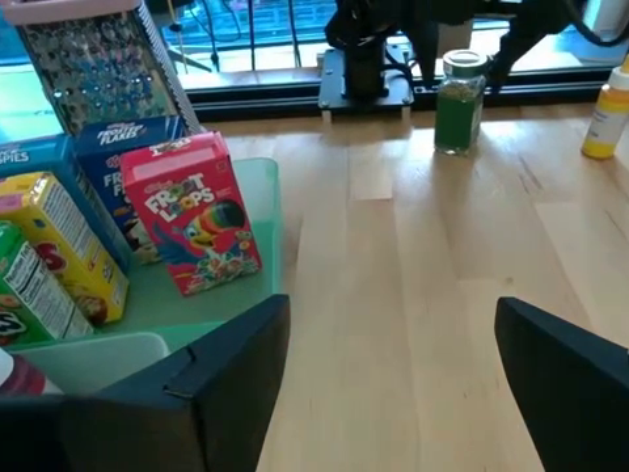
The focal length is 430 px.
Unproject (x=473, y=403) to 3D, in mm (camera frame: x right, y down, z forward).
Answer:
(108, 113, 276)

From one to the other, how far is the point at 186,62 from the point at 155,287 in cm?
281.6

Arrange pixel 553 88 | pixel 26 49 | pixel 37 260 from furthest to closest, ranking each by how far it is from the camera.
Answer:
pixel 553 88
pixel 26 49
pixel 37 260

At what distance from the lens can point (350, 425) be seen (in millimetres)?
278

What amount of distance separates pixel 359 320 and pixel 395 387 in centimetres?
6.3

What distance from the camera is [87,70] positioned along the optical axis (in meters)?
0.438

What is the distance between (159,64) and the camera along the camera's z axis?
1.495 ft

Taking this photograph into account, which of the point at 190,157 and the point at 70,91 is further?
the point at 70,91

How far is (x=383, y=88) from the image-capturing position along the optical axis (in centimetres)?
57.5

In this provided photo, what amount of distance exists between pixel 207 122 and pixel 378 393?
1.535 ft

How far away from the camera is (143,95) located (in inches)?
18.24

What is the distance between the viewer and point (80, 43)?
42.4 centimetres

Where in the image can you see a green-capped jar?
(459,100)

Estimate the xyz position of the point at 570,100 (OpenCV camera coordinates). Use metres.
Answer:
(0.354, -0.188, 0.555)

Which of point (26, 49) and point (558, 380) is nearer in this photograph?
point (558, 380)

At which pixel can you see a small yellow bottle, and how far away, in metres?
(612, 106), 0.416 metres

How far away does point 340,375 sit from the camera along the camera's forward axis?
1.001ft

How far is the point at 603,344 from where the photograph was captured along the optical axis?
0.073m

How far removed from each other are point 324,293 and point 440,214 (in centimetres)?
14.9
